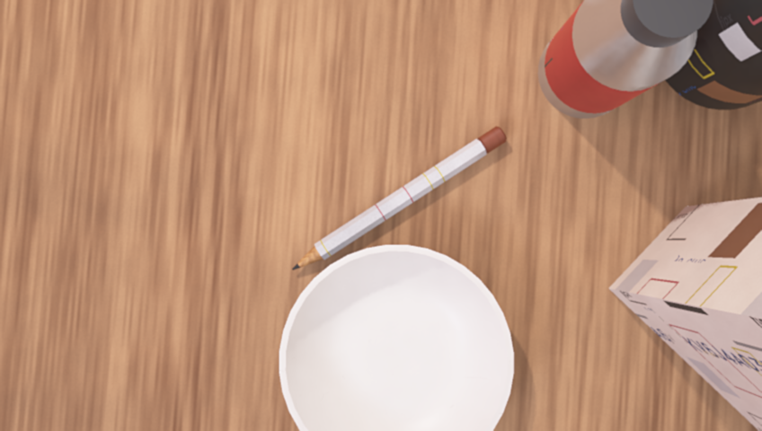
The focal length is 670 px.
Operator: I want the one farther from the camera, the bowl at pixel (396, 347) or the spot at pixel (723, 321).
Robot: The bowl at pixel (396, 347)
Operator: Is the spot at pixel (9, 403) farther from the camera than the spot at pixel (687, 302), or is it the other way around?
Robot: The spot at pixel (9, 403)
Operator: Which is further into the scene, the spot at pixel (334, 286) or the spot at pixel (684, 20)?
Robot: The spot at pixel (334, 286)
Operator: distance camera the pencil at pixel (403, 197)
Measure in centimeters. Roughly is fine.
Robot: 35 centimeters
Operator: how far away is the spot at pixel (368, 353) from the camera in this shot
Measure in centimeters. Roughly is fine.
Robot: 35 centimeters
